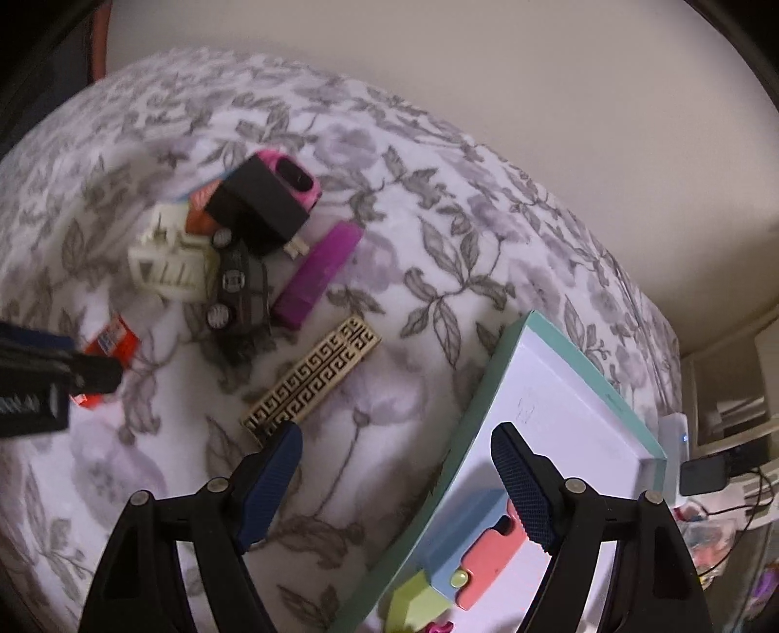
> In the camera's view, which way would the gold patterned lighter need to slide to line up with the blue-and-coral toy: left or right?
Right
> So that the arms' paths don't cross, which object should the right-hand arm in the image handle, the blue-and-coral toy or the gold patterned lighter?
The blue-and-coral toy
> If each object's y is its pixel distance from the top edge of the image, which is nearer zero, the gold patterned lighter or the blue-and-coral toy?
The gold patterned lighter
